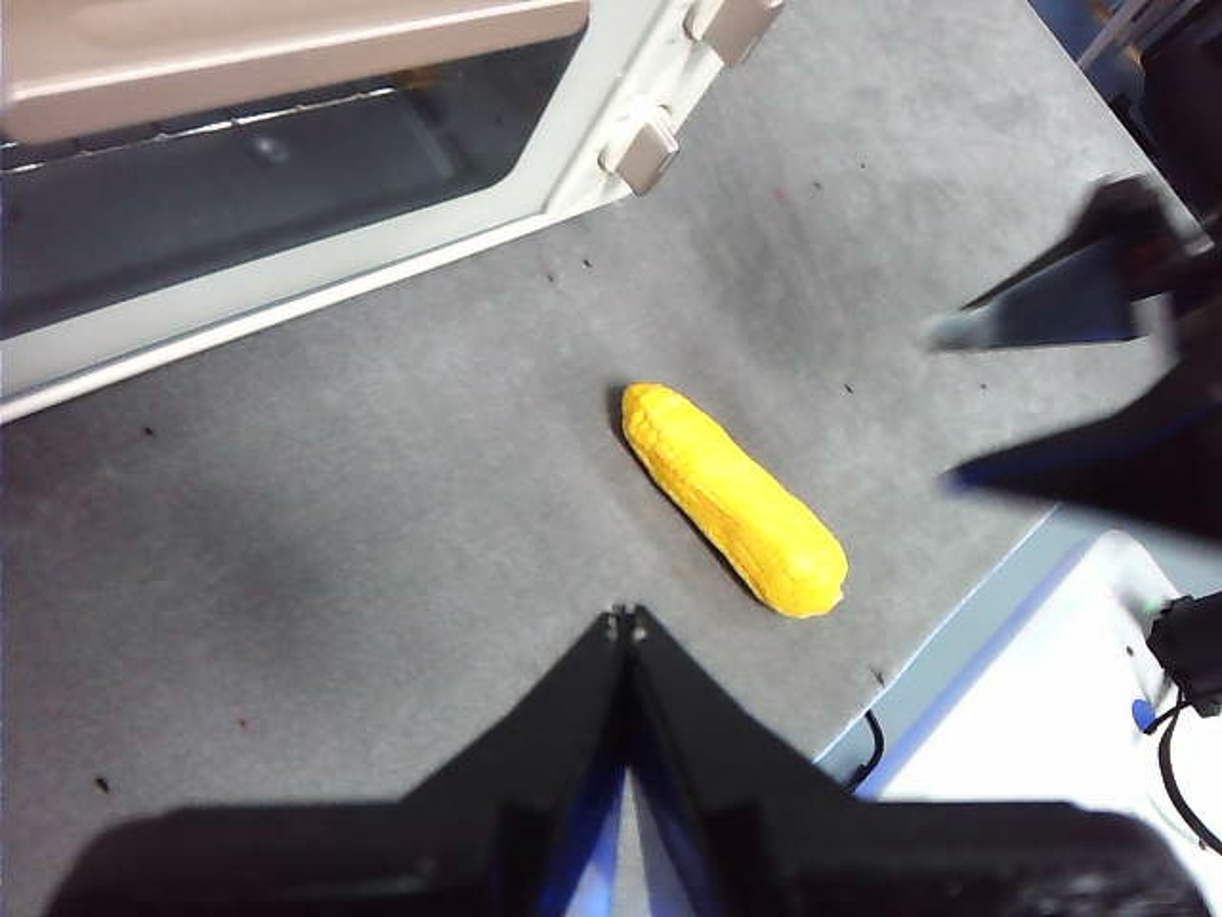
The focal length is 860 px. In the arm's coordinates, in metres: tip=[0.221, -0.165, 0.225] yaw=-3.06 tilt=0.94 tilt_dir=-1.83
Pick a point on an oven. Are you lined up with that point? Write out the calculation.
Oven: at (222, 201)
Spot straight below the gripper: (370, 830)
Gap right in the image ≈ -0.086 m
Gap up in the image ≈ 0.178 m
Image right, in the arm's axes = (cos(yaw), sin(yaw)) = (cos(-3.06), sin(-3.06)) = (-0.997, -0.082)
Image up, in the arm's axes = (-sin(yaw), cos(yaw)) = (0.082, -0.997)
Move = gap right * image right + gap up * image up = -0.086 * (-0.997, -0.082) + 0.178 * (0.082, -0.997) = (0.100, -0.170) m
New position = tip + move = (0.221, -0.165) + (0.100, -0.170) = (0.321, -0.335) m
Length of the move = sqrt(0.100^2 + (-0.170)^2) = 0.197 m
Lined up (within 0.02 m)? 0.197 >= 0.02, so no
